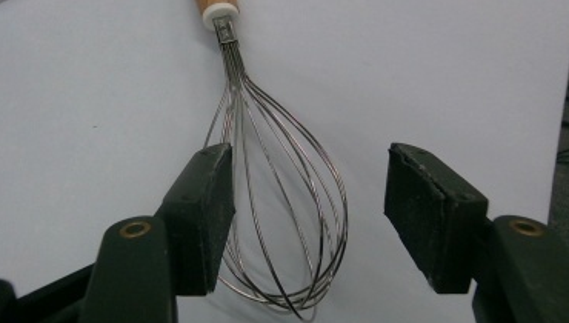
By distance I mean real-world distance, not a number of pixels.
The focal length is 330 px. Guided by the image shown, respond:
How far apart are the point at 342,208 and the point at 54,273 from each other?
12.8cm

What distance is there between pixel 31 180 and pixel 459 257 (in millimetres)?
173

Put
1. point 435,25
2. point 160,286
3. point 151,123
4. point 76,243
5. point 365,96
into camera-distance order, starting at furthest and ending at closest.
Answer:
1. point 435,25
2. point 365,96
3. point 151,123
4. point 76,243
5. point 160,286

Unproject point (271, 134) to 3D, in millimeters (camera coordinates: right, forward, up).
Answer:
(-7, 175, 14)

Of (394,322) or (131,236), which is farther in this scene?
(394,322)

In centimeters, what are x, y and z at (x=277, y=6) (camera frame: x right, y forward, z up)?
(-0.4, 21.2, 9.9)

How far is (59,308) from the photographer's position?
0.066 meters

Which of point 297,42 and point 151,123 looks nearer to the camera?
point 151,123

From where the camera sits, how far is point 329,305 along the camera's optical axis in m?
0.145

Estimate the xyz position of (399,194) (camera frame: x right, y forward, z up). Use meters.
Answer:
(0.034, 0.099, -0.010)

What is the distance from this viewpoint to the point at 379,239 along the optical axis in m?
0.159

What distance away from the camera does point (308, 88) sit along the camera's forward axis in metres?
0.189

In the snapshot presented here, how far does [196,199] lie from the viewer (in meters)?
0.075

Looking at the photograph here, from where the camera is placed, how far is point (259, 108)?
17.8 centimetres

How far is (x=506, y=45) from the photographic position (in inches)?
8.65

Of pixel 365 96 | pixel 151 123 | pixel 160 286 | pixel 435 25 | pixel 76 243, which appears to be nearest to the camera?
pixel 160 286

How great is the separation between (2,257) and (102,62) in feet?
0.341

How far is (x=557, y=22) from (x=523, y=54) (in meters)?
0.049

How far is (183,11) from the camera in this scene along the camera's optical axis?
0.663ft

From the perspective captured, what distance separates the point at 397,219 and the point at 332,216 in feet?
0.206

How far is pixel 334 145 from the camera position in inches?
6.93

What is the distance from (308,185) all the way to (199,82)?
8.2cm
